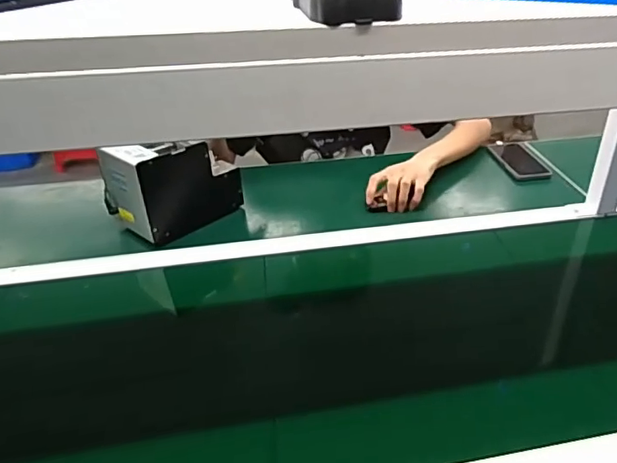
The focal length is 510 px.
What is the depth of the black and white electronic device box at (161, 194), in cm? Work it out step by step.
Edges: (103, 194), (243, 194)
True span ≈ 22.9 cm
Span in pixels = 243 − 103 = 140 px
Distance from the camera = focal length × true span / span in pixels = 510 × 22.9 / 140 = 83.4 cm
